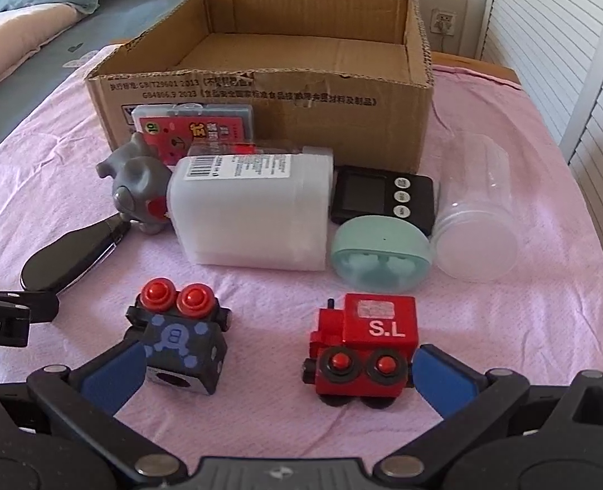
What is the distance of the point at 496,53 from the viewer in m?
1.049

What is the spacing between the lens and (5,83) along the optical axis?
63.6 cm

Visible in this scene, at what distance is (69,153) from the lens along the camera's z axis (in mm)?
330

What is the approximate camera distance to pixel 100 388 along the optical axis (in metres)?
0.095

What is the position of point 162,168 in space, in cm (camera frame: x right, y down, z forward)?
(-8.4, -4.6, 23.9)

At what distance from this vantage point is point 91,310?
8.84 inches

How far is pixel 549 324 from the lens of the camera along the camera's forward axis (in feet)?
0.703

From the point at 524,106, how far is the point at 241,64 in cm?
30.4

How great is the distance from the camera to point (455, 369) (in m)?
0.104

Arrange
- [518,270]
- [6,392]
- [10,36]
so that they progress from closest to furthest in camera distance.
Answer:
1. [6,392]
2. [518,270]
3. [10,36]

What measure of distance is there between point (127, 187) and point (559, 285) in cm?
28.0

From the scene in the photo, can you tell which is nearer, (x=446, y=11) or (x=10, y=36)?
(x=10, y=36)

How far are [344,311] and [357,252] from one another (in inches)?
1.76

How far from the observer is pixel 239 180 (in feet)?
0.672

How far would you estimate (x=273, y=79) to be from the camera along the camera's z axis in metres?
0.250

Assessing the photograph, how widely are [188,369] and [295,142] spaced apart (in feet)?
0.572

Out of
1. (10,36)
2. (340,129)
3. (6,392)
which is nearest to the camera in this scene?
(6,392)

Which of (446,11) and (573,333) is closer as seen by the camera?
(573,333)

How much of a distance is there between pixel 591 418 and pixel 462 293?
0.542ft

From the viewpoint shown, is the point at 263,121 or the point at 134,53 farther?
the point at 134,53

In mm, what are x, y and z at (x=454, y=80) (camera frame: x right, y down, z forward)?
(170, -180, 410)

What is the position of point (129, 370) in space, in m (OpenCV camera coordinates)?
(-0.051, 0.038, 0.113)

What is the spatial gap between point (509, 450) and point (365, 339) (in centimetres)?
12.8
